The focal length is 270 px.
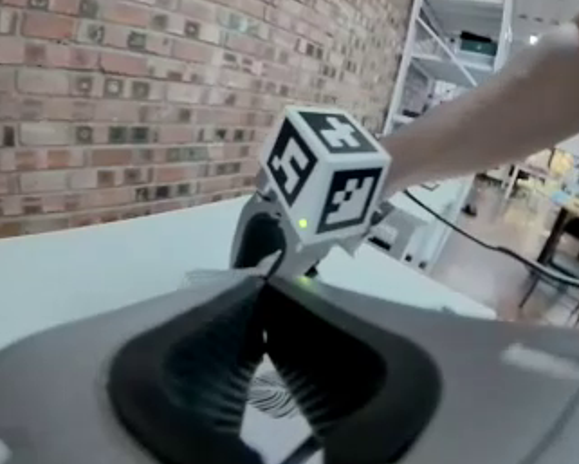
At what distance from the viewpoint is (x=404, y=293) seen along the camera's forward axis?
1.684ft

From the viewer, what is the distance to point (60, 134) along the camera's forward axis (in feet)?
1.54

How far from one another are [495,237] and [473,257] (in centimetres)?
83.5

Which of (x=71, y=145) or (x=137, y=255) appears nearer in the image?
(x=137, y=255)

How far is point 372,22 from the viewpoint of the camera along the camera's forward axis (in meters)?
1.11

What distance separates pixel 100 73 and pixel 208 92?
320 millimetres

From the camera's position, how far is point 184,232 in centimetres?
48.3

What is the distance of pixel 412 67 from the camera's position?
5.476 feet

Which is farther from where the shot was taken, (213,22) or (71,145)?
(213,22)

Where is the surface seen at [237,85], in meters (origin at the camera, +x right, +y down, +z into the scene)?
(-0.159, -0.455, 0.756)

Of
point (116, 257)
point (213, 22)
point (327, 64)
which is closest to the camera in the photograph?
point (116, 257)

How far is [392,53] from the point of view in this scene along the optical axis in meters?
1.39

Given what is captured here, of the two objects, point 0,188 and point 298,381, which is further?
point 0,188

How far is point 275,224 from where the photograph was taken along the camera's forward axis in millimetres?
294

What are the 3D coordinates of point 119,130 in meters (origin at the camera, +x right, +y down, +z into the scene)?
(-0.430, -0.236, 0.572)

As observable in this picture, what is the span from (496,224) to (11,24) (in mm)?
4356

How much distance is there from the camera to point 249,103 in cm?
83.2

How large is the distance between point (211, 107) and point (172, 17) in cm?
29.2

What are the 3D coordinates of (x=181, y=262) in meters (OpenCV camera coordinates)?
(-0.165, 0.054, 0.414)

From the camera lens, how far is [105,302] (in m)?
0.30

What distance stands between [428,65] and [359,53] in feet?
2.55

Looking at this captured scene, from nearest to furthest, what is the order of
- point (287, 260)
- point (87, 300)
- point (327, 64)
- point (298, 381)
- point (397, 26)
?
point (298, 381)
point (287, 260)
point (87, 300)
point (327, 64)
point (397, 26)

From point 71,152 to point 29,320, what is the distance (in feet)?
1.52
